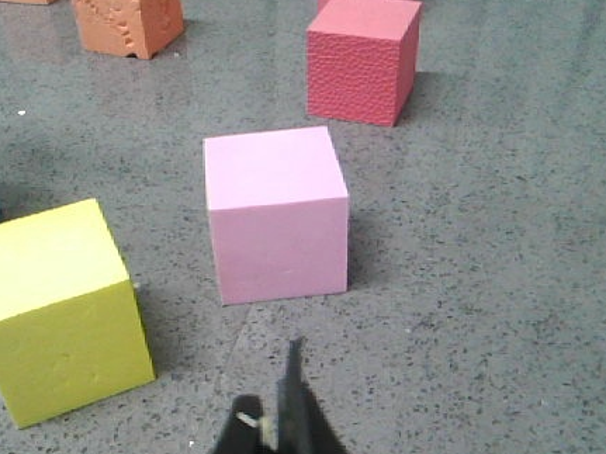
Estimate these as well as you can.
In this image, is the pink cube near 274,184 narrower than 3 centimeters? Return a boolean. False
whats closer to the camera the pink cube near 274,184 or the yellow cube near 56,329 yellow cube
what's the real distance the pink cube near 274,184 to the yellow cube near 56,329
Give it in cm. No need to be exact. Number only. 11
